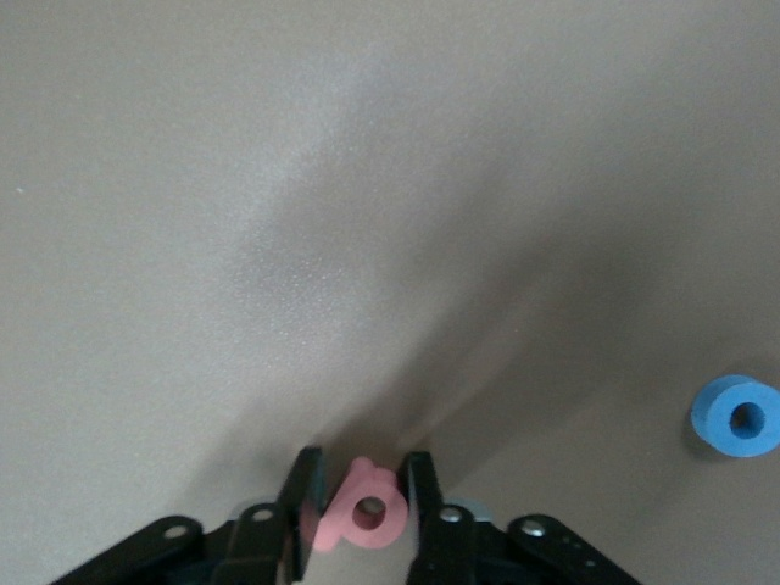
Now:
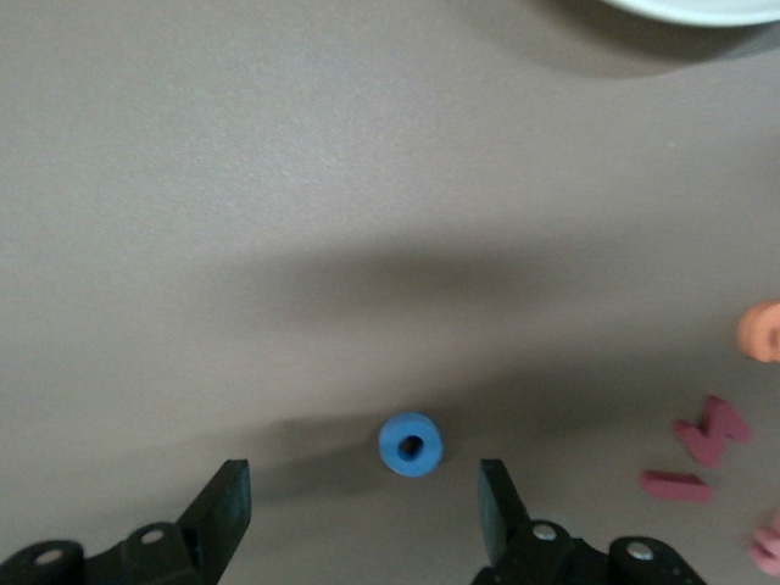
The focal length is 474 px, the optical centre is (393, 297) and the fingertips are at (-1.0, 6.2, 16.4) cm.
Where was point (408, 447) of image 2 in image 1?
[738, 420]
